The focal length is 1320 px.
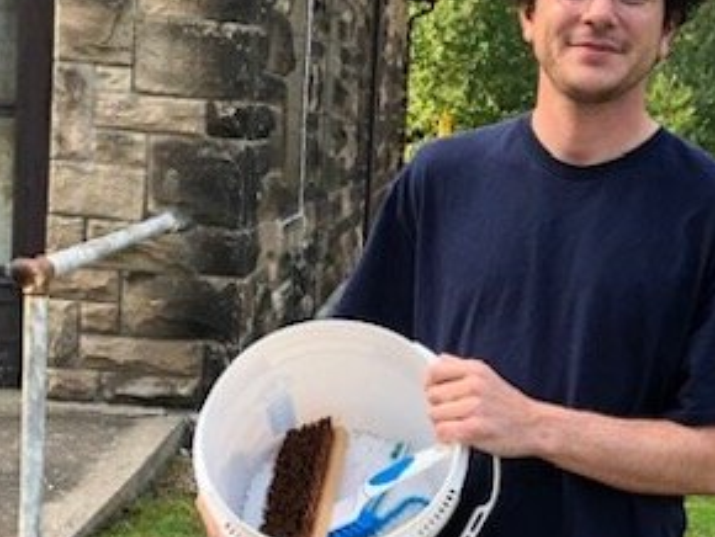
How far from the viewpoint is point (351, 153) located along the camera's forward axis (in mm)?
11006

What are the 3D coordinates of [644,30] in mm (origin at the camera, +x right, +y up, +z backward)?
(372, 308, -1702)

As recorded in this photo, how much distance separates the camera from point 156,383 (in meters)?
5.48

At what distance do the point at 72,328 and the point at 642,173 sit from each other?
4.10 meters

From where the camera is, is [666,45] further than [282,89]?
No

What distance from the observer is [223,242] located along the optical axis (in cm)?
545

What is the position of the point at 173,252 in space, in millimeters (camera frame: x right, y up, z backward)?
(-730, 59, -5457)

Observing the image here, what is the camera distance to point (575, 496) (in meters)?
1.69

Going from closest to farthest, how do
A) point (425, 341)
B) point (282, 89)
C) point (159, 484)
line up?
point (425, 341)
point (159, 484)
point (282, 89)

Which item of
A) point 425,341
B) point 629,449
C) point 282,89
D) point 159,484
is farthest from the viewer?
point 282,89

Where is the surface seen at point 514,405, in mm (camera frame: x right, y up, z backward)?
(189, -165, -1583)

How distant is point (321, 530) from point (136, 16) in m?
3.98

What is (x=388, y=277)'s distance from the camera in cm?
204

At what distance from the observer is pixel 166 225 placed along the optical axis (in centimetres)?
513

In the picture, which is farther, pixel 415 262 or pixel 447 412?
pixel 415 262

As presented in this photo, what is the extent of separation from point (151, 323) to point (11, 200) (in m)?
0.82

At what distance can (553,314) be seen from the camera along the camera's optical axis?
5.59ft

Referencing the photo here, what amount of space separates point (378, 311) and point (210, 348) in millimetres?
3474

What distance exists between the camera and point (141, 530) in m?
4.20

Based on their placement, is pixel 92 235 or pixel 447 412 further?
pixel 92 235

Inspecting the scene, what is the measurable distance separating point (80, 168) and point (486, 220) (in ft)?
12.7

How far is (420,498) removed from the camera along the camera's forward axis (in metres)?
1.68

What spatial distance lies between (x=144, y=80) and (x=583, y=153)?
3893 mm
